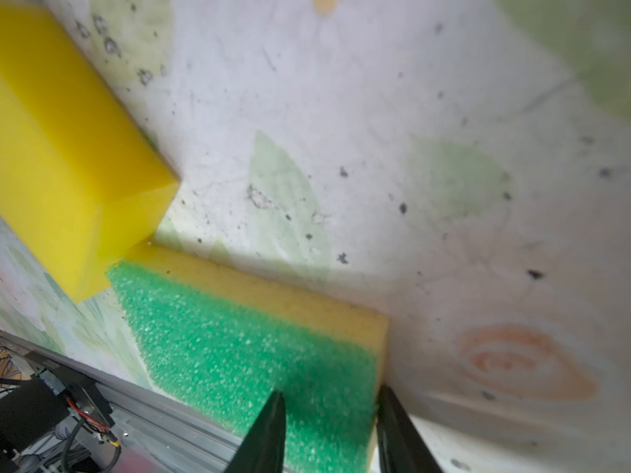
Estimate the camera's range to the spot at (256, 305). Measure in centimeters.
approximately 9.0 cm
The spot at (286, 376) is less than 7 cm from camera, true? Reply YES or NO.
NO
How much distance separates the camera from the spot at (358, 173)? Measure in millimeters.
approximately 69 mm
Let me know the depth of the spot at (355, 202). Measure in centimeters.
approximately 7.3 cm
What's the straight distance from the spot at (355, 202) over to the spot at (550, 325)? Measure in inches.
approximately 2.2 in
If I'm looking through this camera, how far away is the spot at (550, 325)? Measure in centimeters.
approximately 6.0 cm
